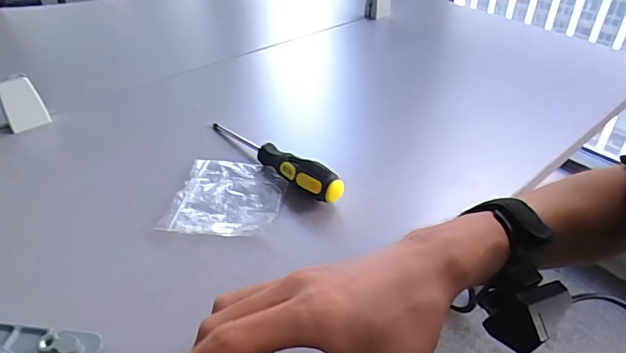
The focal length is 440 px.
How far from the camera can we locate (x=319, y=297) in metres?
0.213

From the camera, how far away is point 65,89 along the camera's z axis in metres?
1.226

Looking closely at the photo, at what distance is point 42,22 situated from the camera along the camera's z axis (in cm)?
103.9

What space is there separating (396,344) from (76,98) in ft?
4.277

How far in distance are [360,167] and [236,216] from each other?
2.099ft

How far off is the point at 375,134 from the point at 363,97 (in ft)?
0.371

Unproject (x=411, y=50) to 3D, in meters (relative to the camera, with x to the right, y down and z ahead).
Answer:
(0.211, -0.268, 0.913)

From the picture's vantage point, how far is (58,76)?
1182mm

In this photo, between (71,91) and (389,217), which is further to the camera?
(71,91)

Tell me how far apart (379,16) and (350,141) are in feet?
0.952

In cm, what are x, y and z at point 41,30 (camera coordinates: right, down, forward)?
(-65.3, -35.2, 106.0)

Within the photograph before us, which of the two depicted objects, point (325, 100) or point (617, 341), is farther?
point (617, 341)

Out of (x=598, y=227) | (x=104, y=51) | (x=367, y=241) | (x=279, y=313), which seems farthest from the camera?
(x=104, y=51)

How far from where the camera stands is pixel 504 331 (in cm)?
27.3

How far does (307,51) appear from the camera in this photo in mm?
783

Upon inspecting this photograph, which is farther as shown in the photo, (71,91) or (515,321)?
(71,91)

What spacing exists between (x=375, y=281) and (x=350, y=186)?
0.808m

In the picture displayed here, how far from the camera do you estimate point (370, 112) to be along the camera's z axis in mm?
950

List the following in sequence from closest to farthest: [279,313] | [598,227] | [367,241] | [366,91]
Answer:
[279,313] < [598,227] < [366,91] < [367,241]

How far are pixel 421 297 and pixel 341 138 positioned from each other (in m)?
0.767

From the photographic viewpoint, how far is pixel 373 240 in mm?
1064

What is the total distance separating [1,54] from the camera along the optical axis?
42.82 inches

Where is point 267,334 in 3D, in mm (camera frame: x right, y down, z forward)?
(-20, 72, 205)
